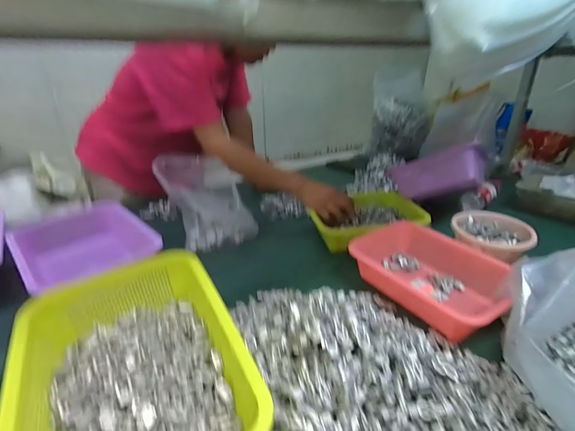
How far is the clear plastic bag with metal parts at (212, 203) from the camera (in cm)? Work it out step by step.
Edge pixels: (174, 154), (214, 248)
Physical size ~ 24.7 cm
Apparent size = sqrt((214 - 174)**2 + (248 - 154)**2) = 102 px
Focal length ~ 320 px
Depth = focal length * physical size / apparent size = 320 * 24.7 / 102 = 77.5 cm
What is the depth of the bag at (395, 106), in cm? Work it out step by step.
Edge pixels: (413, 64), (405, 160)
Physical size ~ 37.4 cm
Apparent size = sqrt((413 - 405)**2 + (160 - 64)**2) = 96 px
Depth = focal length * physical size / apparent size = 320 * 37.4 / 96 = 124.7 cm
